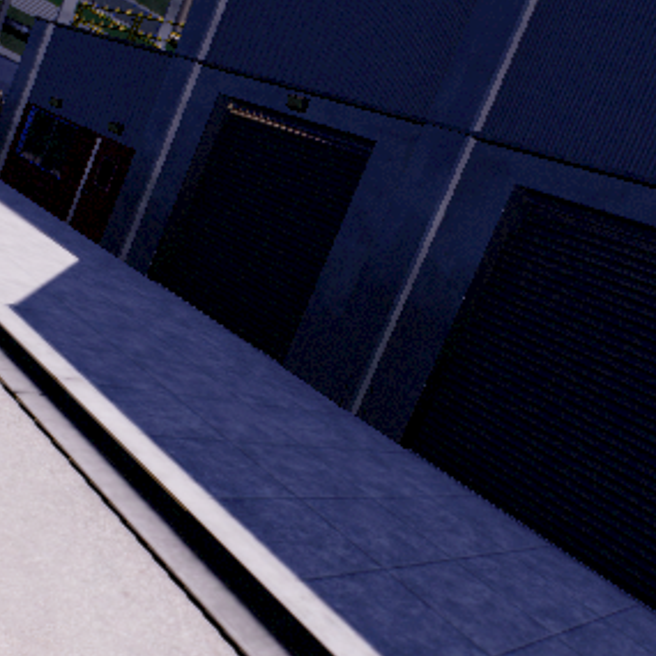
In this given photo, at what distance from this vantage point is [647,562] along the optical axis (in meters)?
9.37

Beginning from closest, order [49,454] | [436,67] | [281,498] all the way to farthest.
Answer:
[49,454], [281,498], [436,67]

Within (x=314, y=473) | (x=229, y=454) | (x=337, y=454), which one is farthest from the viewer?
(x=337, y=454)

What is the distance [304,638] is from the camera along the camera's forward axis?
5.37 meters

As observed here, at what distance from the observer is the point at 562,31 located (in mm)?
11012

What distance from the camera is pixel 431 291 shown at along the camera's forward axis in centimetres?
1178

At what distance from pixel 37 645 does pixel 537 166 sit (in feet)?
30.0

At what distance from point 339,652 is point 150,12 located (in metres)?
63.3

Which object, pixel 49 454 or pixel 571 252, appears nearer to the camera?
pixel 49 454

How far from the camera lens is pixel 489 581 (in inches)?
301

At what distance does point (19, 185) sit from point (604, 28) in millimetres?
17215

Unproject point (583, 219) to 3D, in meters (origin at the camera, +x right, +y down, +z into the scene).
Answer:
(3.79, -1.61, 10.72)

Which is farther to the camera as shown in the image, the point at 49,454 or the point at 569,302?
the point at 569,302

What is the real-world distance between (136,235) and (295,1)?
641 centimetres

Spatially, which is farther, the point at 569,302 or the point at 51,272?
the point at 51,272

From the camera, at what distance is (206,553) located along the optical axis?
618cm

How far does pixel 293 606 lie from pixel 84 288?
881 centimetres

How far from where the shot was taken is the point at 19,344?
8809 mm

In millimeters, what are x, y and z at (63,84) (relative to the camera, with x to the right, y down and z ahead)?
(-7527, -7005, 21119)

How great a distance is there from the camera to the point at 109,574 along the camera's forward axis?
5.53 meters

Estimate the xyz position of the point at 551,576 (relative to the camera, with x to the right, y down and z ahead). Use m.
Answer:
(2.61, 2.87, 8.55)

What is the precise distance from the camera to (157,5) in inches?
2370

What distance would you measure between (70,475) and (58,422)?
997 millimetres
